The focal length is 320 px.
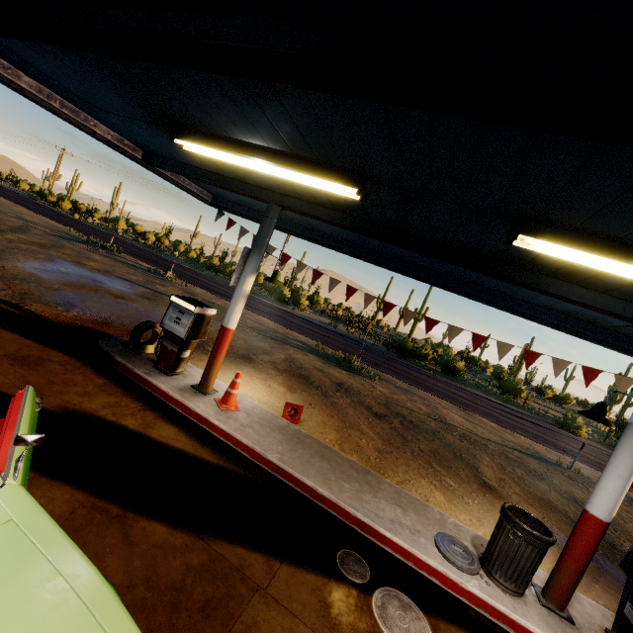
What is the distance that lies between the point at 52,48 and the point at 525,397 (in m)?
29.6

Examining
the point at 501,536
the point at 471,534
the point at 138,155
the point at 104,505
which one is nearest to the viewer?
the point at 104,505

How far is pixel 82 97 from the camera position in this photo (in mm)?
4992

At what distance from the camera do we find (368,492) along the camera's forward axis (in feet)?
16.9

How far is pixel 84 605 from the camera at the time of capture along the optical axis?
1.63 meters

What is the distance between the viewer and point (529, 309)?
21.3 ft

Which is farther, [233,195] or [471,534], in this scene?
[233,195]

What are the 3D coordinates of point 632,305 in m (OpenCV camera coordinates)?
(4.06, -0.15, 4.06)

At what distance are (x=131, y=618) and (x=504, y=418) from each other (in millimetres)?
17754

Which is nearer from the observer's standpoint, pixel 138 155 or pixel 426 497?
pixel 426 497

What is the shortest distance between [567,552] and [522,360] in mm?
49470

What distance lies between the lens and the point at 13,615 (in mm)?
1471

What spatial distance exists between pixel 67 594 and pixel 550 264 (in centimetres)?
523

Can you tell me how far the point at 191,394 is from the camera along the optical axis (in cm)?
596

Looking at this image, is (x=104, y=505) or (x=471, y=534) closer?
(x=104, y=505)

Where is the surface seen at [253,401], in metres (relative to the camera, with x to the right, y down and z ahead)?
(-1.34, 1.81, 6.77)

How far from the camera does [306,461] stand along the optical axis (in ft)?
17.3

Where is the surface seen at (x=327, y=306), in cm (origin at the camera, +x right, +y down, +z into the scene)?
(211, -193, 5881)

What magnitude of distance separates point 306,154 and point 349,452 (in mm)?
5640

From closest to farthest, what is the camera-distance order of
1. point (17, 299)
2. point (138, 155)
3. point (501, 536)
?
point (501, 536) < point (138, 155) < point (17, 299)

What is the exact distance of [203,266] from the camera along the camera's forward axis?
116 feet

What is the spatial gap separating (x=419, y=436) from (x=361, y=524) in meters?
5.10

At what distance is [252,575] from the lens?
3.21 meters
